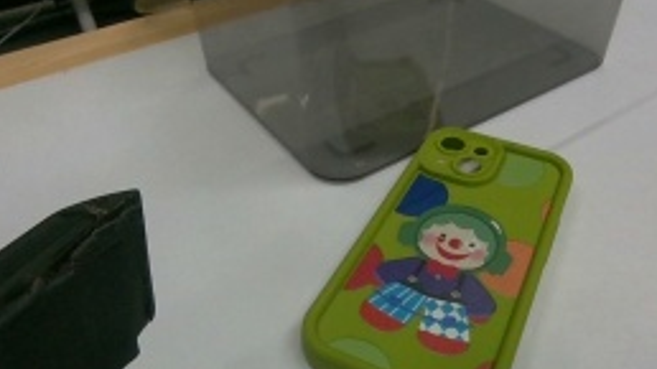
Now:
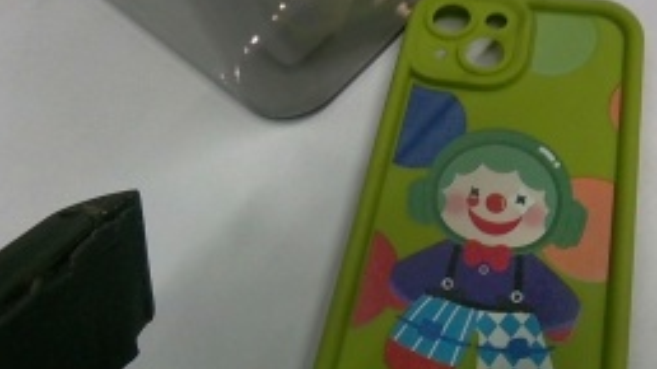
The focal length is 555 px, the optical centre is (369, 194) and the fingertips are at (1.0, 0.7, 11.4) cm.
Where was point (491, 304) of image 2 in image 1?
[437, 295]
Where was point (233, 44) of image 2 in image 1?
[311, 134]
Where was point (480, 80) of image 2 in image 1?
[462, 178]
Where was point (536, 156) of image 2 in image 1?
[488, 224]
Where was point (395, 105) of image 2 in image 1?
[404, 182]
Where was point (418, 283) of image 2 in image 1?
[393, 275]
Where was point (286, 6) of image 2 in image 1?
[352, 120]
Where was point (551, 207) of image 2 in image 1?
[490, 252]
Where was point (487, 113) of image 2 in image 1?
[462, 197]
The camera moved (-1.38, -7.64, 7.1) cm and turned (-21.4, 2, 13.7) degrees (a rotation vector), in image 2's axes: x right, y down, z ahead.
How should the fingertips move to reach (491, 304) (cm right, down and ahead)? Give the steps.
In image 1: (437, 295)
Lens distortion: small
Without the rotation = (437, 295) rotated by (21.4, -2, -13.7) degrees = (415, 70)
Shift in y = 70 - 304 = -234 px
Pixels from centre = 70 - 194 = -124 px
Depth = (focal length * move down - pixels from centre * move ahead) / shift = (555 * (-7.64) - (-124) * 7.1) / (-234) = (-4240.2 - (-880.4)) / (-234) = -3359.8 / (-234) = 14.4 cm
Right of the camera = (x - centre x) * depth / focal length = (491 - 369) * 14.4 / 555 = 3.2 cm
Down from the camera = (y - centre y) * depth / focal length = (304 - 194) * 14.4 / 555 = 2.9 cm
From the fingertips = (right, down, depth) - fingertips = (3.2, 2.9, 14.4) - (1.0, 0.7, 11.4) = (2.2, 2.2, 3.0) cm
Would the fingertips close on that exact spot? no
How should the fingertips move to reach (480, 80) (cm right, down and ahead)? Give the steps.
In image 1: (462, 178)
Lens distortion: small
Without the rotation = (462, 178) rotated by (21.4, -2, -13.7) degrees = (416, -62)
Shift in y = -62 - 80 = -142 px
Pixels from centre = -62 - 194 = -256 px
Depth = (focal length * move down - pixels from centre * move ahead) / shift = (555 * (-7.64) - (-256) * 7.1) / (-142) = (-4240.2 - (-1817.6)) / (-142) = -2422.6 / (-142) = 17.1 cm
Right of the camera = (x - centre x) * depth / focal length = (480 - 369) * 17.1 / 555 = 3.4 cm
Down from the camera = (y - centre y) * depth / focal length = (80 - 194) * 17.1 / 555 = -3.5 cm
From the fingertips = (right, down, depth) - fingertips = (3.4, -3.5, 17.1) - (1.0, 0.7, 11.4) = (2.4, -4.2, 5.7) cm
Would the fingertips close on that exact spot? no
